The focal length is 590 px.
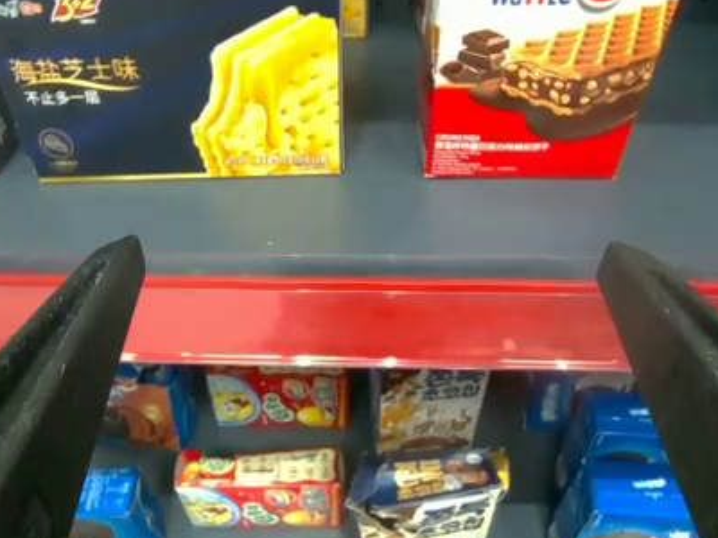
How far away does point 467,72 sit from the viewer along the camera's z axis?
26.8 cm

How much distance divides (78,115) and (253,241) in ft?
0.35

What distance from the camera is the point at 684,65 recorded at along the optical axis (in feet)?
1.40

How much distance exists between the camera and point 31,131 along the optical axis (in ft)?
0.91

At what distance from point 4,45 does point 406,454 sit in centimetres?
38.3

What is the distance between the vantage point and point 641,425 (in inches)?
20.35

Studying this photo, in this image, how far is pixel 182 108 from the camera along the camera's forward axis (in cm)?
27.3

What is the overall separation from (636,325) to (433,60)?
0.18 metres

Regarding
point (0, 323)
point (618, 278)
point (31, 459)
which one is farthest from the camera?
point (0, 323)

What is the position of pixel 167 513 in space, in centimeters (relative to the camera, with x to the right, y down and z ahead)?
(-19.3, 24.7, 57.1)

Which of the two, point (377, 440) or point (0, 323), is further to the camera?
point (377, 440)

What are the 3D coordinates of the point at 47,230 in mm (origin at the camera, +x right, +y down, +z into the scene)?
(-147, -18, 269)

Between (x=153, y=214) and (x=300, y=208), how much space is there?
7.1 centimetres

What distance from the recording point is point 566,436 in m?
0.57

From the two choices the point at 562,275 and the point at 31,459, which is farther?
the point at 562,275

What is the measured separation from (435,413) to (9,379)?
48.8cm

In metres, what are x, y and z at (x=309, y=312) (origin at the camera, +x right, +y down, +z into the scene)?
(-0.022, 0.019, 0.252)

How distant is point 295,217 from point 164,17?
10.2 centimetres

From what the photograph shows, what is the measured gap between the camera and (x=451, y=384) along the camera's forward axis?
0.52 meters

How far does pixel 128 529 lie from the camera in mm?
503

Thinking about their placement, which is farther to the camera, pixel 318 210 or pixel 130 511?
pixel 130 511

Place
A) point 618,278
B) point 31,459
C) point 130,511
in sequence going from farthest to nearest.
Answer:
point 130,511
point 618,278
point 31,459

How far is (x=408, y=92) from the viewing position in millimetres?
374
